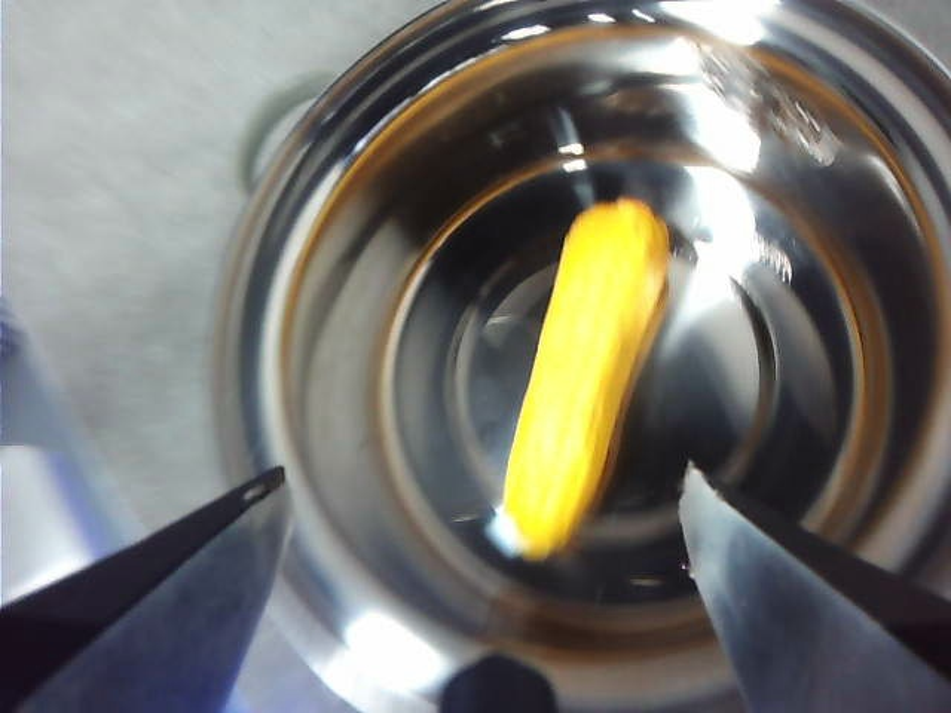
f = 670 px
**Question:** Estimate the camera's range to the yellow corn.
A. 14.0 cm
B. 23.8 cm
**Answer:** B

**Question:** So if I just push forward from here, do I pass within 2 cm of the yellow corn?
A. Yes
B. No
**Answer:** B

